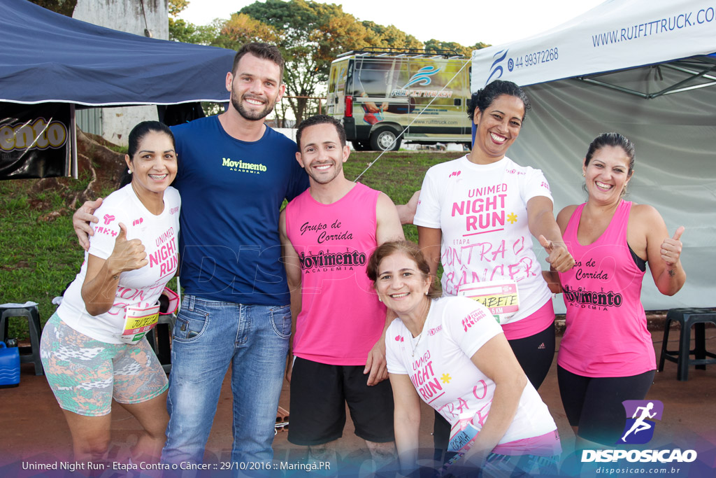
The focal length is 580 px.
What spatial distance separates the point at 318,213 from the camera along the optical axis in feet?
7.63

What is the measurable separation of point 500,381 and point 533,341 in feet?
1.58

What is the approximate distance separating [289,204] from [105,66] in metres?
1.96

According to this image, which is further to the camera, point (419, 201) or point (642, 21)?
point (642, 21)

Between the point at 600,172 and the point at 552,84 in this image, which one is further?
the point at 552,84

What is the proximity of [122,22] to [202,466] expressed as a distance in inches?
464

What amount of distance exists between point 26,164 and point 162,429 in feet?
9.94

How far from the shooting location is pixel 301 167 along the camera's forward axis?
249 cm

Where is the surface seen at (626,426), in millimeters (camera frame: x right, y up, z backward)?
(999, -698, -2143)

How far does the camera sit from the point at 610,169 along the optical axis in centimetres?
229

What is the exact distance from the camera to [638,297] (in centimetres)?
228

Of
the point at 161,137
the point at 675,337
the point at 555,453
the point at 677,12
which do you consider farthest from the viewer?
the point at 675,337

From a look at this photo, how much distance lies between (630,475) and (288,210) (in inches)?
65.9

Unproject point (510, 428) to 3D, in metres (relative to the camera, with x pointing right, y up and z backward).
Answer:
(0.49, -0.62, -1.87)

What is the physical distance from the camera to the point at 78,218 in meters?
2.16

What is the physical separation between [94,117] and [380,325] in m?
10.8

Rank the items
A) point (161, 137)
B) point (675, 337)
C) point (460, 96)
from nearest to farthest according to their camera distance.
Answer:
point (161, 137) < point (675, 337) < point (460, 96)

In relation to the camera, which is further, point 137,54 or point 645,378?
point 137,54

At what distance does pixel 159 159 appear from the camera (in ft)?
7.19

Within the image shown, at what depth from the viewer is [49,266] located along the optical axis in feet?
22.1

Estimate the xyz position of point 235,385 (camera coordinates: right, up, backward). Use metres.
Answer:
(-0.52, -0.62, -2.44)

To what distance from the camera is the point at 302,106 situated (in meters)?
23.7

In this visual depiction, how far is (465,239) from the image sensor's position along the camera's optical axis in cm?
228
